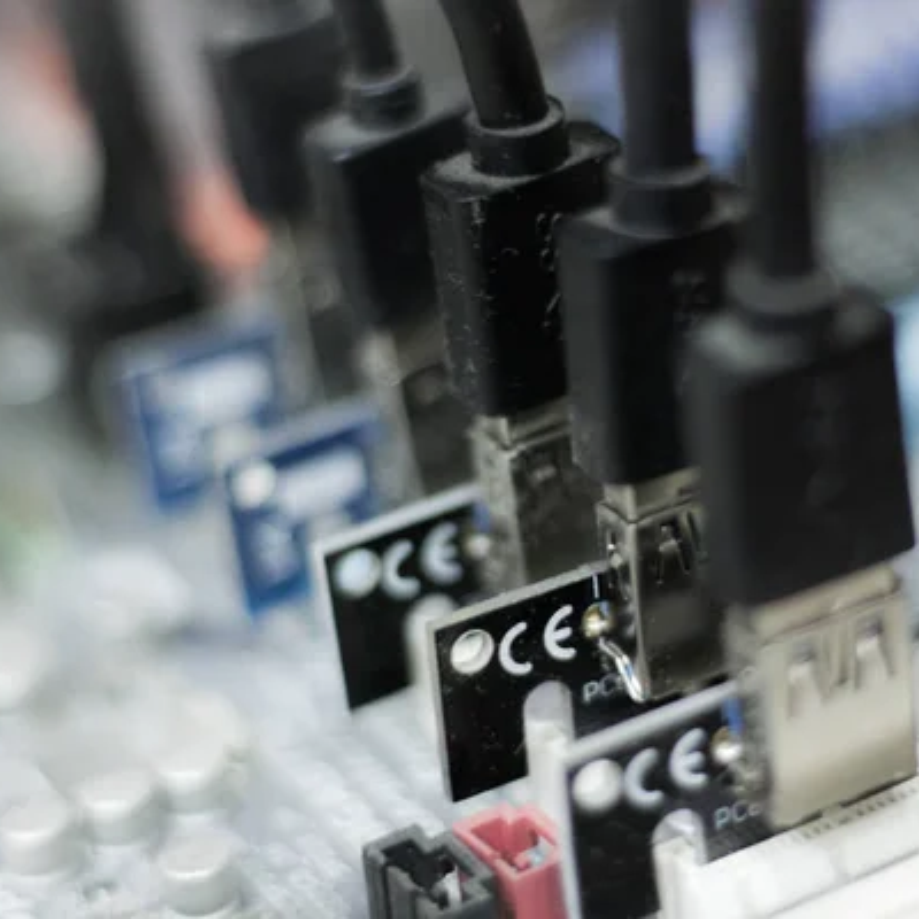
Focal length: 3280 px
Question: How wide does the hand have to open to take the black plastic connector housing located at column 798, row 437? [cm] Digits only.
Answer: 1.7

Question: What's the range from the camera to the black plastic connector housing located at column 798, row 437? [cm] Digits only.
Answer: 25.2

